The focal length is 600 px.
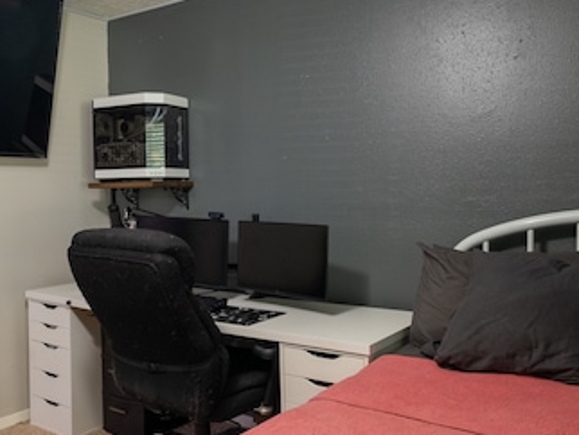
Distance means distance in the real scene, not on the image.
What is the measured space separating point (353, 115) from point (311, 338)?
42.9 inches

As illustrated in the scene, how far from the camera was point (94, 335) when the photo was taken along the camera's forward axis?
3052mm

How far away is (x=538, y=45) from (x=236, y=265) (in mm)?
1645

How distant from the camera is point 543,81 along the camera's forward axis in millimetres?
2327

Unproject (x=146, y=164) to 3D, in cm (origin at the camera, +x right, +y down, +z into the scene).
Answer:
(-78, -29, 326)

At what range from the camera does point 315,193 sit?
9.53ft

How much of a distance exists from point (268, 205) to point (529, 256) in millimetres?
1366

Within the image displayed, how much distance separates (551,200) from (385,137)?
28.4 inches

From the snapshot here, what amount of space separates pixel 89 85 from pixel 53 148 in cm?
46

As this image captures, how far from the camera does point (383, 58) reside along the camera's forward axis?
8.78ft

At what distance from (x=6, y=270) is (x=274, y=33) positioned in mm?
1860

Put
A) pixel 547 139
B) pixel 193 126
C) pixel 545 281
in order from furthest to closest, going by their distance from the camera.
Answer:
1. pixel 193 126
2. pixel 547 139
3. pixel 545 281

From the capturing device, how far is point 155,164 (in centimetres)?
324

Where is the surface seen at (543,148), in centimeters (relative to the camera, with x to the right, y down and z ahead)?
(95, -26, 234)

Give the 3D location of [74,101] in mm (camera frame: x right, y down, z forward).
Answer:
(-1259, -678, 3465)

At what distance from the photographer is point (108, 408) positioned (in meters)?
2.98

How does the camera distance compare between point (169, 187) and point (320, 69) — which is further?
point (169, 187)

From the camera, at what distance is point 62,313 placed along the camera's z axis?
2950mm

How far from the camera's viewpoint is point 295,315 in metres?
2.56

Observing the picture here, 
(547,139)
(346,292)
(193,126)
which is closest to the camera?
(547,139)

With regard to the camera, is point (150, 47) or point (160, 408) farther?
point (150, 47)

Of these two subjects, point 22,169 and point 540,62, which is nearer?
point 540,62

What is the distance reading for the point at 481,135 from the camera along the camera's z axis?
2462 millimetres
